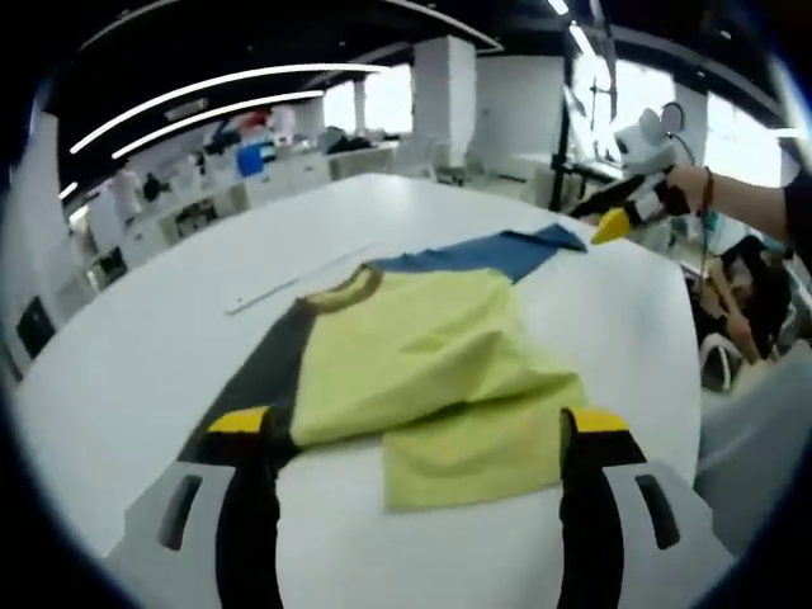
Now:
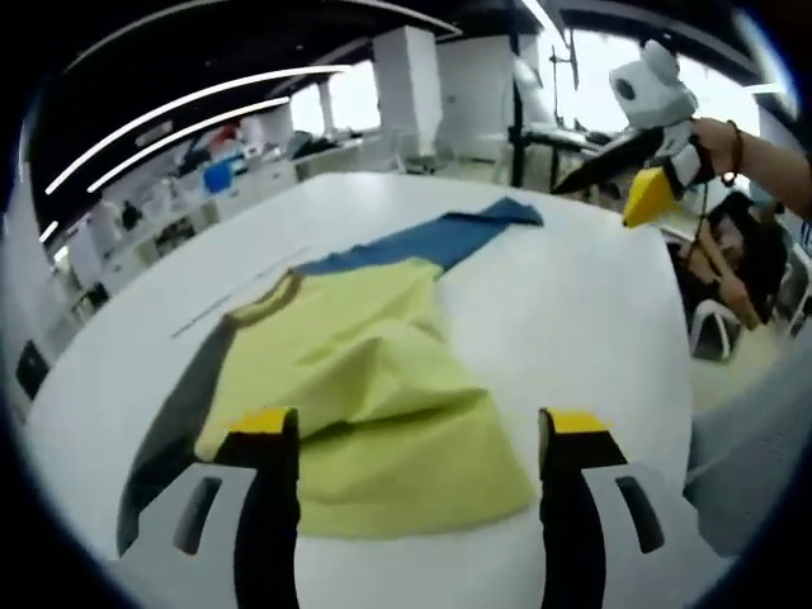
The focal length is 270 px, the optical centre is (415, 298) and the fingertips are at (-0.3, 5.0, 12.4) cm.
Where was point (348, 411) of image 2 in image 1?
[466, 392]
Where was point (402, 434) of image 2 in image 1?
[504, 413]
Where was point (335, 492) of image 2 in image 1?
[449, 464]
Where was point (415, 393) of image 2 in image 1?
[528, 376]
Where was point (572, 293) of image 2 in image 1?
[614, 313]
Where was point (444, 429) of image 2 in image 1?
[539, 408]
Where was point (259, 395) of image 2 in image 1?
[363, 379]
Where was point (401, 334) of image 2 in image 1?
[510, 330]
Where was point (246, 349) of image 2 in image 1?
[333, 335]
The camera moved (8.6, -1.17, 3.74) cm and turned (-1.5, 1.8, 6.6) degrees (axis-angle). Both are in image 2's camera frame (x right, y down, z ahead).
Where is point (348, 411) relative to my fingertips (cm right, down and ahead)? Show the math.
In image 1: (466, 392)
Lens distortion: too large to triangulate
Depth ≈ 16.5 cm
Right of the camera ≈ -4.5 cm
Down from the camera ≈ 7.6 cm
Offset = (right, down, depth) - fingertips = (-4.5, 7.6, 16.5) - (-0.3, 5.0, 12.4) = (-4.2, 2.6, 4.1) cm
Is that point where the fingertips would close? no
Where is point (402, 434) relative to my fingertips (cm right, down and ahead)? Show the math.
In image 1: (504, 413)
Lens distortion: too large to triangulate
Depth ≈ 16.4 cm
Right of the camera ≈ -0.9 cm
Down from the camera ≈ 9.1 cm
Offset = (right, down, depth) - fingertips = (-0.9, 9.1, 16.4) - (-0.3, 5.0, 12.4) = (-0.6, 4.1, 4.0) cm
Is that point where the fingertips would close? no
